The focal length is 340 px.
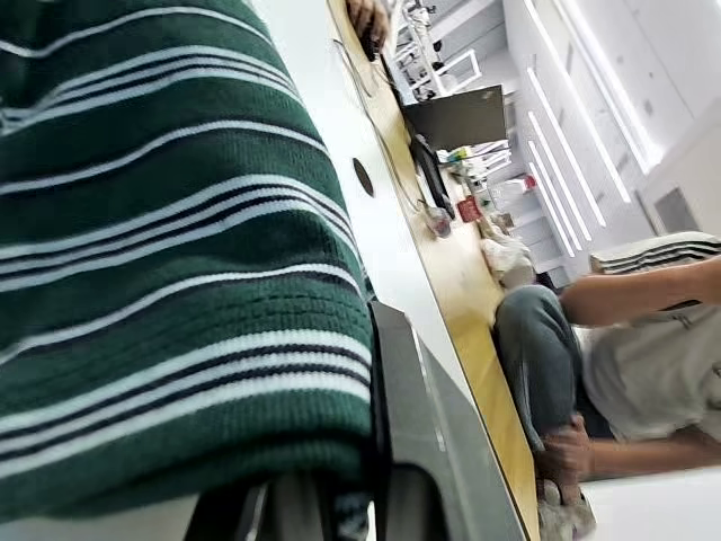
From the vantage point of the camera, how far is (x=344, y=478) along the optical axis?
63 millimetres

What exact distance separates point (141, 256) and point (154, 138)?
3.1 cm

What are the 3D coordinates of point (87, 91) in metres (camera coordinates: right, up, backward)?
(-0.070, 0.052, -0.088)

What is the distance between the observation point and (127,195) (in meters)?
0.083

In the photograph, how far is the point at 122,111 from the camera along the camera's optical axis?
0.288 ft

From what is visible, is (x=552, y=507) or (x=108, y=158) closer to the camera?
(x=108, y=158)

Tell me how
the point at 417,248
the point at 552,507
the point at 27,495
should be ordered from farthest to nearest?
1. the point at 552,507
2. the point at 417,248
3. the point at 27,495

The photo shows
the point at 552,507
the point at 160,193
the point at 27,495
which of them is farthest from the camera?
the point at 552,507

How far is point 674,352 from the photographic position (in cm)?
77.6

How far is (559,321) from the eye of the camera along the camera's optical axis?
0.793 meters

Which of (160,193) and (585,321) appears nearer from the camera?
(160,193)

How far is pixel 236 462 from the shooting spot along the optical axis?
0.060 m

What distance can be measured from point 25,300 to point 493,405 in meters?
0.594

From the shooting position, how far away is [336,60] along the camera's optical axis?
48.1 centimetres

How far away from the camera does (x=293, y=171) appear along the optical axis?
8.6 centimetres

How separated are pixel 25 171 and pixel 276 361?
81mm

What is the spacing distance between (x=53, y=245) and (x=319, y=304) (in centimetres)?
6.7

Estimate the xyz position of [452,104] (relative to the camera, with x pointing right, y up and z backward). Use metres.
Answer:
(0.233, 0.462, -0.844)

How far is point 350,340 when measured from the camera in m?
0.066

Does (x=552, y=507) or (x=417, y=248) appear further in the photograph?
(x=552, y=507)

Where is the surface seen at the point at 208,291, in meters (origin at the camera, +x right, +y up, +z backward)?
(-0.028, 0.000, -0.065)

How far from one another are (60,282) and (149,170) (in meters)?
0.033
